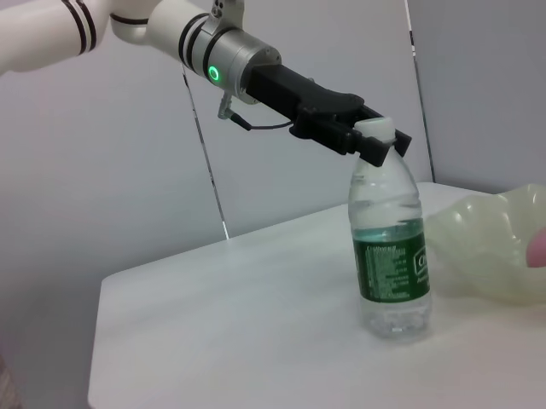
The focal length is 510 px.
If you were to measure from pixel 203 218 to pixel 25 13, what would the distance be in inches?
19.28

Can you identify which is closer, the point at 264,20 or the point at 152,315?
the point at 152,315

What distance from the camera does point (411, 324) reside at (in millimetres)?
436

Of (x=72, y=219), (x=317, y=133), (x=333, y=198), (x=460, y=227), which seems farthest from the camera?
(x=333, y=198)

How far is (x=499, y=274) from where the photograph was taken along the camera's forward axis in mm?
441

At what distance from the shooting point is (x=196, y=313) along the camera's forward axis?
60.2cm

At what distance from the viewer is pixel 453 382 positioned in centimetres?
37.4

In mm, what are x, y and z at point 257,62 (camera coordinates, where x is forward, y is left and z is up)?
(453, 19, 126)

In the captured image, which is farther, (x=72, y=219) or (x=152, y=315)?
(x=72, y=219)

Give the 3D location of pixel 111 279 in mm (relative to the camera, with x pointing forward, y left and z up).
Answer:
(807, 260, -114)

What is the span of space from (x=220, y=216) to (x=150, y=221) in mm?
117

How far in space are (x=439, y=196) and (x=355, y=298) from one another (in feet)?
1.220

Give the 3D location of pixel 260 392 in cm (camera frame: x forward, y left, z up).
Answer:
(41.5, 1.5, -14.9)

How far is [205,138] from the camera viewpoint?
2.818 ft

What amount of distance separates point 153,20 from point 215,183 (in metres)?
0.415

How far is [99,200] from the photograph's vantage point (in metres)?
0.829

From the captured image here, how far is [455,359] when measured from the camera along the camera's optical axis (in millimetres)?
401

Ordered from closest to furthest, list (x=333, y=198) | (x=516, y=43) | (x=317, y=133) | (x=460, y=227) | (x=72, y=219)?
1. (x=317, y=133)
2. (x=460, y=227)
3. (x=516, y=43)
4. (x=72, y=219)
5. (x=333, y=198)

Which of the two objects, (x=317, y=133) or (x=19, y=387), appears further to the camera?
(x=19, y=387)

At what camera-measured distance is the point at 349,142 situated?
1.332 feet

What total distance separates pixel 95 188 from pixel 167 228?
130mm

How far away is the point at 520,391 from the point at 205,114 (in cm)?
63.9

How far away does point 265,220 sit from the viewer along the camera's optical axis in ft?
3.002
